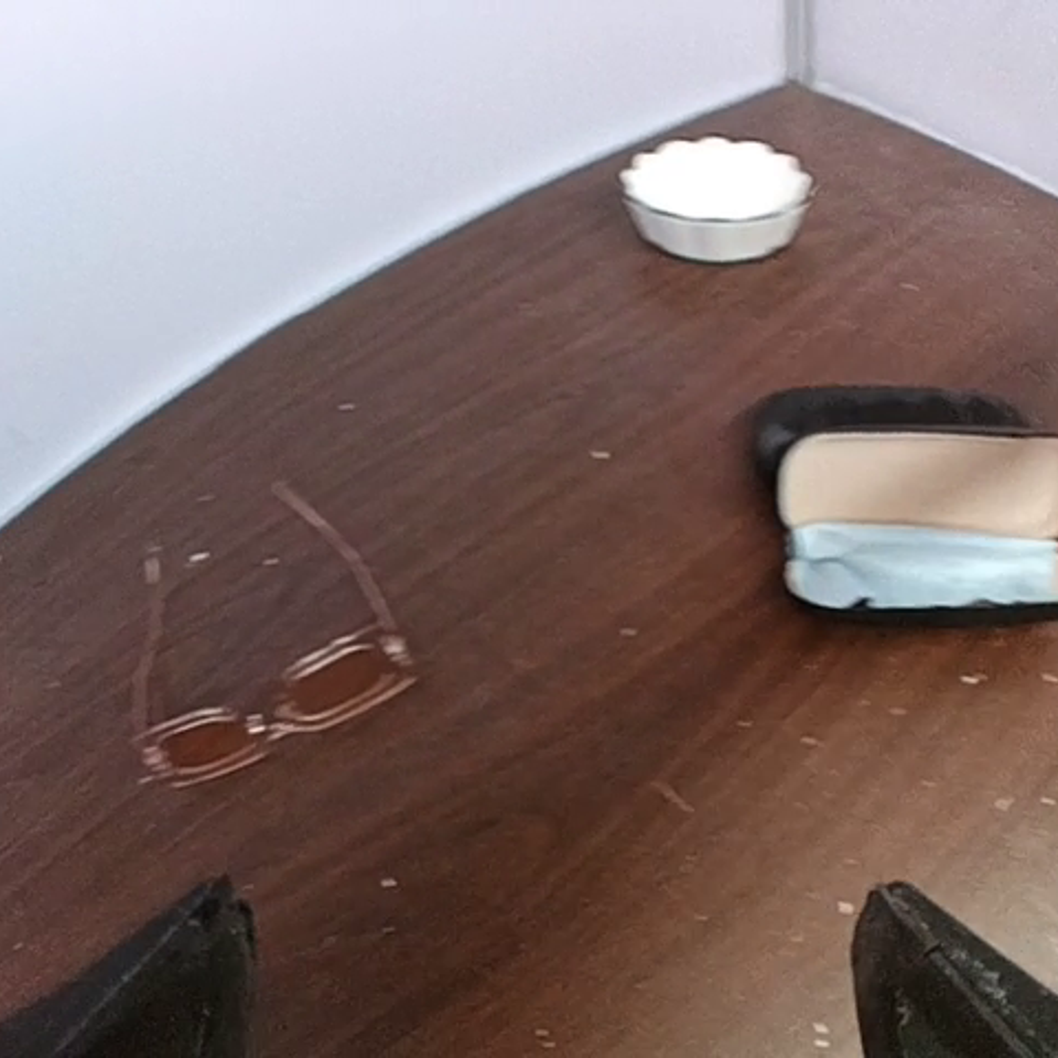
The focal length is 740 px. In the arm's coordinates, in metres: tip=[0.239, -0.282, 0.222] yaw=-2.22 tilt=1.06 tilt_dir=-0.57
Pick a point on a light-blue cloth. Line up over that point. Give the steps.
Light-blue cloth: at (891, 567)
Going straight down, the gripper lands at: (626, 991)
Error right in the image ≈ 0.135 m
Error up in the image ≈ 0.175 m
Image right, in the arm's axes = (cos(yaw), sin(yaw)) = (cos(-2.22), sin(-2.22)) = (-0.605, -0.797)
Image up, in the arm's axes = (-sin(yaw), cos(yaw)) = (0.797, -0.605)
Move = error right × image right + error up × image up = 0.135 × (-0.605, -0.797) + 0.175 × (0.797, -0.605) = (0.058, -0.213) m
Goal = tip + move = (0.239, -0.282) + (0.058, -0.213) = (0.297, -0.495) m
Distance to move = √(0.058² + (-0.213)²) = 0.221 m
Already lined up (within 0.02 m)? 0.221 ≥ 0.02, so no
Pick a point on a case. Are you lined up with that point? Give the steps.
Case: at (915, 527)
Going straight down, the gripper lands at: (626, 991)
Error right in the image ≈ 0.151 m
Error up in the image ≈ 0.193 m
Image right, in the arm's axes = (cos(yaw), sin(yaw)) = (cos(-2.22), sin(-2.22)) = (-0.605, -0.797)
Image up, in the arm's axes = (-sin(yaw), cos(yaw)) = (0.797, -0.605)
Move = error right × image right + error up × image up = 0.151 × (-0.605, -0.797) + 0.193 × (0.797, -0.605) = (0.062, -0.237) m
Goal = tip + move = (0.239, -0.282) + (0.062, -0.237) = (0.301, -0.519) m
Distance to move = √(0.062² + (-0.237)²) = 0.245 m
Lined up (within 0.02 m)? 0.245 ≥ 0.02, so no
